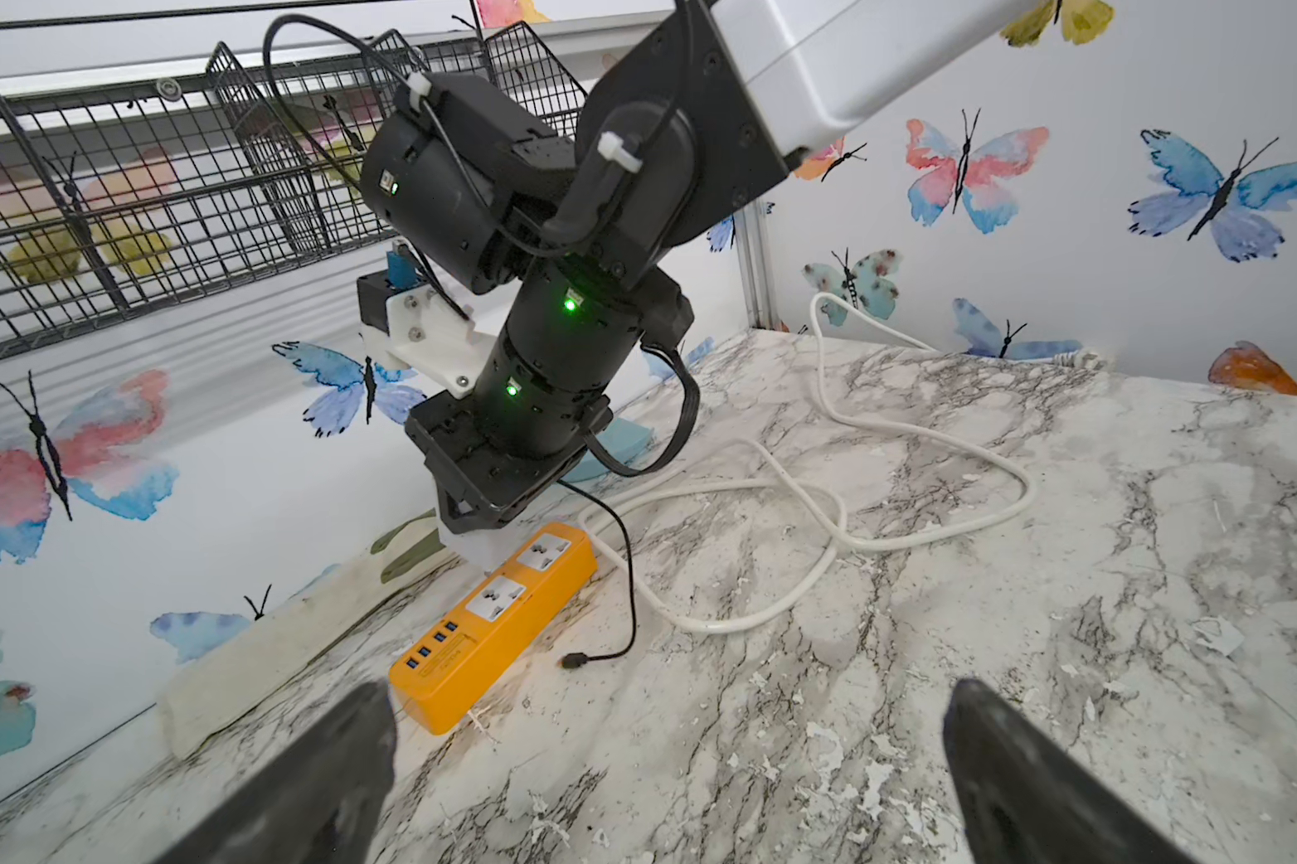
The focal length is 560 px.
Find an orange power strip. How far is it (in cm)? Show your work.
Pixel: (470, 648)
Edge pixels: (468, 595), (523, 649)
Span in pixels = √((523 - 468)² + (649 - 595)²) = 77 px
True span ≈ 5.5 cm
Depth = focal length · true span / span in pixels = 560 · 5.5 / 77 = 40.0 cm
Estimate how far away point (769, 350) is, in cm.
77.4
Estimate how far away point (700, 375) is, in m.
0.747
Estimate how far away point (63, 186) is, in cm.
36.7
